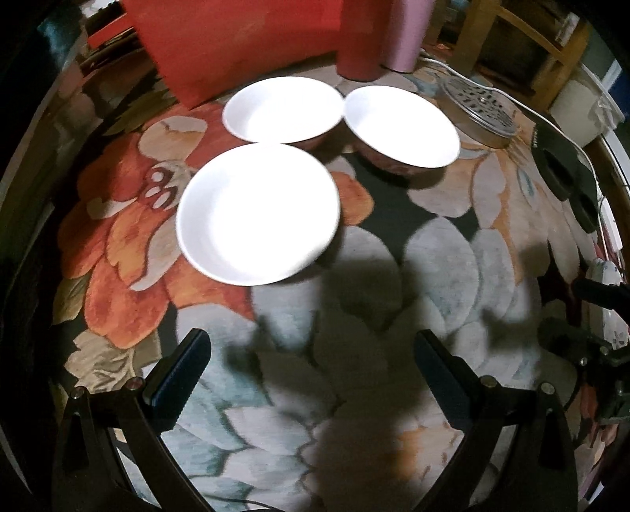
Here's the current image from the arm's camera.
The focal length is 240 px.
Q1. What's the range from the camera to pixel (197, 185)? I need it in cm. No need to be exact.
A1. About 16 centimetres.

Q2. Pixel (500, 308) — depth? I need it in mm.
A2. About 183 millimetres.

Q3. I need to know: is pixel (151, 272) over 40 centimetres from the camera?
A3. No.

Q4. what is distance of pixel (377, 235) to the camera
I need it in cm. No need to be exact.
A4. About 20 centimetres.

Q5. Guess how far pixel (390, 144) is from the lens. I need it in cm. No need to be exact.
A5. About 22 centimetres.

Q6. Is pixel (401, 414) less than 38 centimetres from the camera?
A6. Yes.

